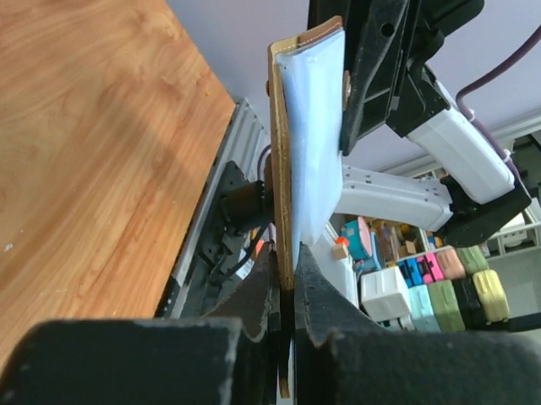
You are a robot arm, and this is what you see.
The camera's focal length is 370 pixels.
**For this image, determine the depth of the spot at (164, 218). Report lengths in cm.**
41.8 cm

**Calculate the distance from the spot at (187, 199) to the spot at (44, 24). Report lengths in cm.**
22.7 cm

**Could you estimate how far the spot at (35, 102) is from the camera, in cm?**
32.4 cm

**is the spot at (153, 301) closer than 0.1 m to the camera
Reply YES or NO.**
NO

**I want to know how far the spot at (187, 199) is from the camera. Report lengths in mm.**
466 mm

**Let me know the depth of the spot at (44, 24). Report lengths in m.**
0.362 m

